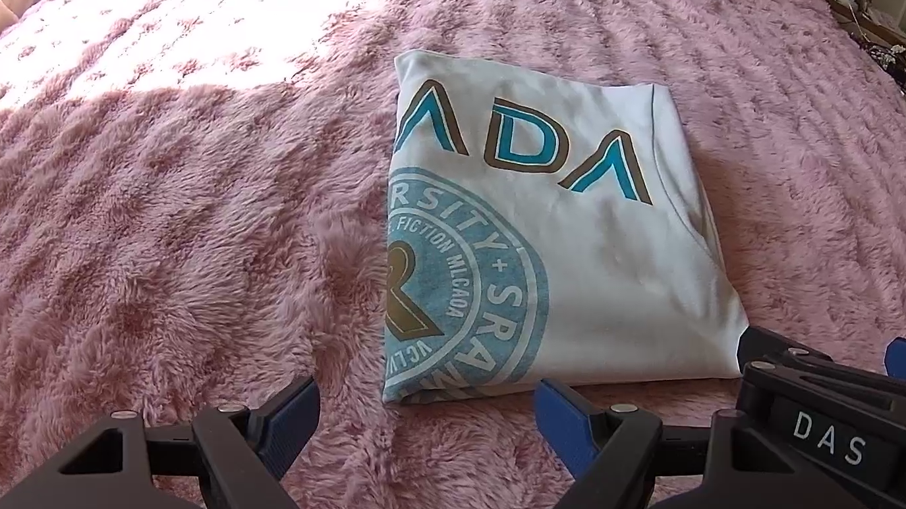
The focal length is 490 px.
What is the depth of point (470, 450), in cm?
25.5
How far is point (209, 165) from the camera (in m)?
0.382
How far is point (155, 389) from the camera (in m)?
0.265
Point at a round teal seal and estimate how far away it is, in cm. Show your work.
Location: (465, 279)
Endpoints: (388, 283), (546, 287)
Apparent size = √((546 − 388)² + (287 − 283)²) = 158 px
Actual size ≈ 10.2 cm
Depth = focal length × actual size ÷ apparent size = 490 × 10.2 ÷ 158 = 31.6 cm
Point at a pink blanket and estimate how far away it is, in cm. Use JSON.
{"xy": [140, 199], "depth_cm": 35.7}
